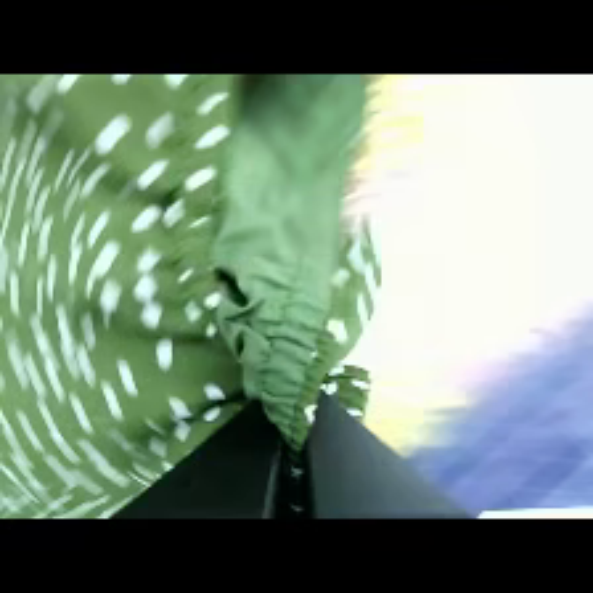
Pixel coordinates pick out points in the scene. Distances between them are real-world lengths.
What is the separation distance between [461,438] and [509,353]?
0.04 m

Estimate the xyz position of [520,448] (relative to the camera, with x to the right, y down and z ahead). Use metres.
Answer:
(0.108, 0.063, 0.281)

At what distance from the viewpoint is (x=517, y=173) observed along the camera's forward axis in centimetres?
25.1

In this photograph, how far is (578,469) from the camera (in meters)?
0.28

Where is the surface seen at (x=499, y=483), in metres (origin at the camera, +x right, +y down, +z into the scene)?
(0.100, 0.079, 0.286)

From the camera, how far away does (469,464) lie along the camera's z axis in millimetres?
286

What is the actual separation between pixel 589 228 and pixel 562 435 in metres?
0.09

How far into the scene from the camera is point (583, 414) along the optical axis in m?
0.27

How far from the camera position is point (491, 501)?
28.8 cm

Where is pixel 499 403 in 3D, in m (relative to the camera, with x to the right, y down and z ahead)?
(0.097, 0.042, 0.278)

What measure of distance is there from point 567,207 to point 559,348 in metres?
0.06

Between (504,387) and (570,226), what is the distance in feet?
0.24

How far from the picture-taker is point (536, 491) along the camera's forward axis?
283 millimetres

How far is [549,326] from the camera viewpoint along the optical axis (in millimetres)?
266

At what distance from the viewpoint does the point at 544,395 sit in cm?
27.4

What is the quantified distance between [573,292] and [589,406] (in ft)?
0.17

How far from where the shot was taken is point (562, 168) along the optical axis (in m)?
0.25

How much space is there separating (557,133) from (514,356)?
9.2cm
